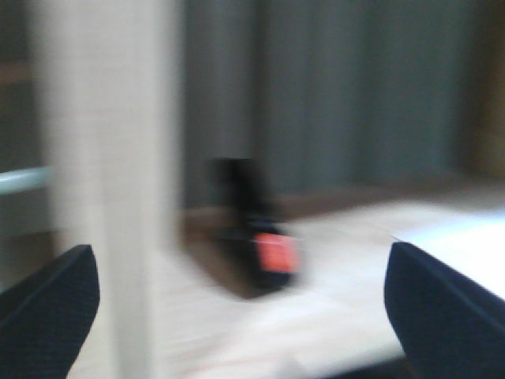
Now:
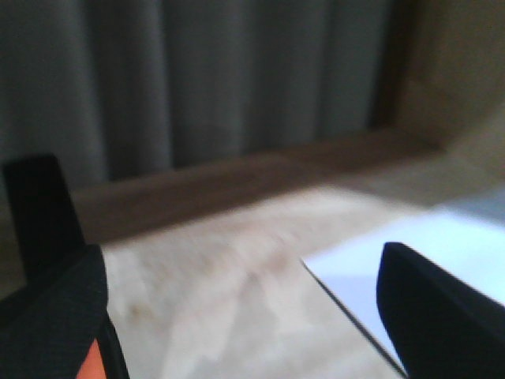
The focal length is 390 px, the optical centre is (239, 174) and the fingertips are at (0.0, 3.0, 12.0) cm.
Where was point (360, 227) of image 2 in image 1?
[435, 220]
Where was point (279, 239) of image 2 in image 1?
[372, 225]
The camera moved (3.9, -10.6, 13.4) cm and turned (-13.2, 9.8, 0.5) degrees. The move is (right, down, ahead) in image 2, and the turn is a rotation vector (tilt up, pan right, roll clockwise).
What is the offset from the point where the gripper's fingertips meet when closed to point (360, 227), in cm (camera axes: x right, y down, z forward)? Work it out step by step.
In image 1: (435, 220)
Lens distortion: small
Without the rotation = (435, 220) rotated by (13.2, -9.8, -0.5) degrees = (357, 128)
Shift in y = 128 - 227 = -99 px
Pixels from centre = 128 - 174 = -46 px
Depth = (focal length × move down - pixels from centre × move ahead) / shift = (390 × (-10.6) - (-46) × 13.4) / (-99) = (-4134 - (-616.4)) / (-99) = -3517.6 / (-99) = 35.5 cm
Right of the camera = (x - centre x) × depth / focal length = (360 - 239) × 35.5 / 390 = 11.0 cm
Down from the camera = (y - centre y) × depth / focal length = (227 - 174) × 35.5 / 390 = 4.8 cm
From the fingertips = (right, down, depth) - fingertips = (11.0, 4.8, 35.5) - (0.0, 3.0, 12.0) = (11.0, 1.8, 23.5) cm
Between the fingers? no
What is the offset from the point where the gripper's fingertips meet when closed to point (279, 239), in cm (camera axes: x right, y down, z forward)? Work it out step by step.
In image 1: (372, 225)
Lens distortion: small
Without the rotation = (372, 225) rotated by (13.2, -9.8, -0.5) degrees = (300, 133)
Shift in y = 133 - 239 = -106 px
Pixels from centre = 133 - 174 = -41 px
Depth = (focal length × move down - pixels from centre × move ahead) / shift = (390 × (-10.6) - (-41) × 13.4) / (-106) = (-4134 - (-549.4)) / (-106) = -3584.6 / (-106) = 33.8 cm
Right of the camera = (x - centre x) × depth / focal length = (279 - 239) × 33.8 / 390 = 3.5 cm
Down from the camera = (y - centre y) × depth / focal length = (239 - 174) × 33.8 / 390 = 5.6 cm
From the fingertips = (right, down, depth) - fingertips = (3.5, 5.6, 33.8) - (0.0, 3.0, 12.0) = (3.5, 2.6, 21.8) cm
Between the fingers? no
